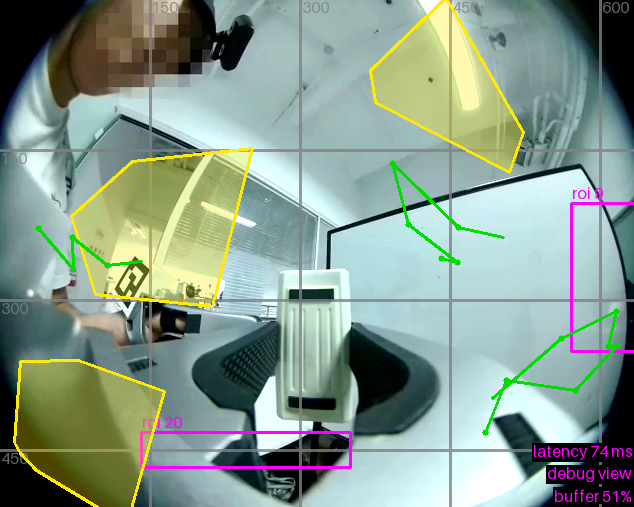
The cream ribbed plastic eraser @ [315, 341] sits 3.5 in from the camera.
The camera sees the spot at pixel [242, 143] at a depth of 46.4 in.
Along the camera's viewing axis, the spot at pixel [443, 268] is 14.5 in out.
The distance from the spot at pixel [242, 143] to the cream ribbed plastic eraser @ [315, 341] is 67.3 in.
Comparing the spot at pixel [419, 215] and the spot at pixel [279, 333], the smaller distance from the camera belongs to the spot at pixel [279, 333].
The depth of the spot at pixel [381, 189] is 101.8 in.
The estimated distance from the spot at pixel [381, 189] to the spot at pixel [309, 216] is 69.7 in.
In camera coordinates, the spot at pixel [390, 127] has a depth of 68.6 in.
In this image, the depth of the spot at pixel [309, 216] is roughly 66.8 in.
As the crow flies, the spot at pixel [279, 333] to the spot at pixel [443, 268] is 19.4 in.
